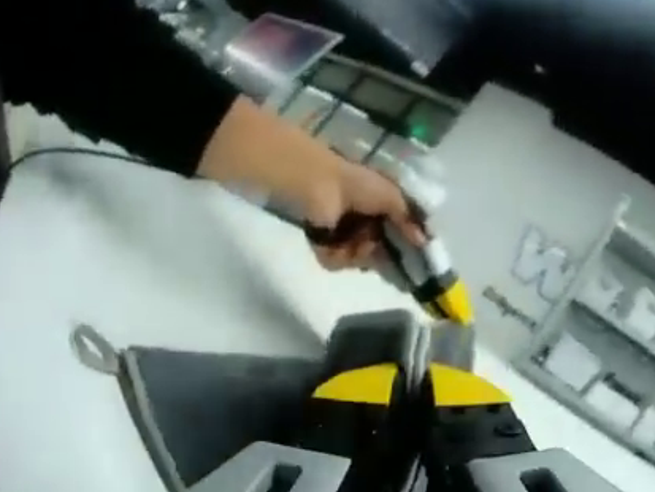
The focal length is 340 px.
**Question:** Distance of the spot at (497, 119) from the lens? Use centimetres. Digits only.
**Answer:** 299.6

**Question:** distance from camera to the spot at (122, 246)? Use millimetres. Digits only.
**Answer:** 271

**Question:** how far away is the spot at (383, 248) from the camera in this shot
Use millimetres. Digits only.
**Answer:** 341

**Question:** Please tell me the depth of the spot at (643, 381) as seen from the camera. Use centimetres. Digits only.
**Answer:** 174.3

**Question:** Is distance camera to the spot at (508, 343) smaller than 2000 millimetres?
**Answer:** no

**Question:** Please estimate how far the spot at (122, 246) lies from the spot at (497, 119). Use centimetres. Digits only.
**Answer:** 358.9

